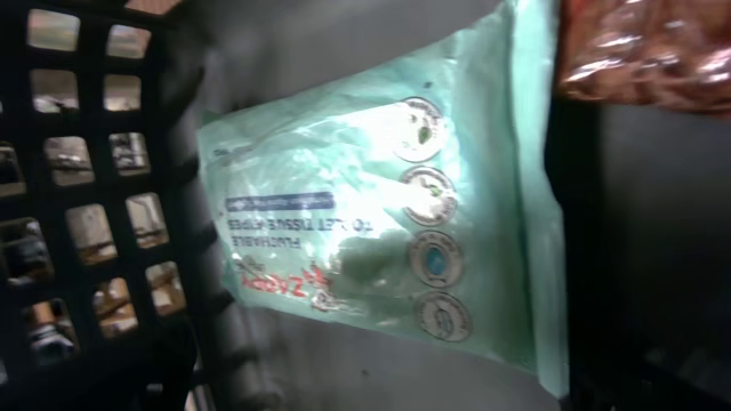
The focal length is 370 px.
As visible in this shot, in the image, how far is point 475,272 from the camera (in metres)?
0.085

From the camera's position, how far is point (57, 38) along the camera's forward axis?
5.18 inches

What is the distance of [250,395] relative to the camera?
20.4cm

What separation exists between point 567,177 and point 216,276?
0.554 feet

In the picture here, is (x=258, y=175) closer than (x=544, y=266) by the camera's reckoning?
No

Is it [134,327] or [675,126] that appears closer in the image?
[675,126]

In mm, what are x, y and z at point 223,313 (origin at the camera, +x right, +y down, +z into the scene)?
(-77, 57, 195)

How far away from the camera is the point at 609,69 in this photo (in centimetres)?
6.8

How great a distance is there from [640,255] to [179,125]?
0.177m

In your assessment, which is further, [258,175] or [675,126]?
[258,175]

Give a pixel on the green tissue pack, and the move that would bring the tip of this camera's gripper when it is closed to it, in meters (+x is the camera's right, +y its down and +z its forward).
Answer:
(366, 206), offset (0.000, -0.034, 0.001)

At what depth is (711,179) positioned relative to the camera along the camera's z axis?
6.9 cm

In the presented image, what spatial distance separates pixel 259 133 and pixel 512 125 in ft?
0.247

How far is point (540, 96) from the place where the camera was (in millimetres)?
72

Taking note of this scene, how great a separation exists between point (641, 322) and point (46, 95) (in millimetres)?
205

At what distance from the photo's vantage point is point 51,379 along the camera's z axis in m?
0.152

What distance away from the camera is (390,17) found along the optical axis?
0.328 ft

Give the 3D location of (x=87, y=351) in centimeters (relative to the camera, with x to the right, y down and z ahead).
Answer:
(-12.3, 6.3, 16.0)
